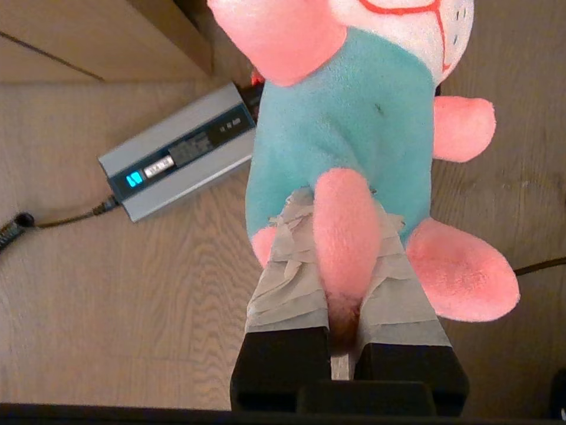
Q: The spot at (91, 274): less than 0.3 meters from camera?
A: no
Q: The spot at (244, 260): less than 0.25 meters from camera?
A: no
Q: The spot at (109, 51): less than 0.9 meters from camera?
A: yes
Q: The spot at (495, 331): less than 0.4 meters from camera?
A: no
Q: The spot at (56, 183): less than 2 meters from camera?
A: yes
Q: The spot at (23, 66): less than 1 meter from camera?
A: yes
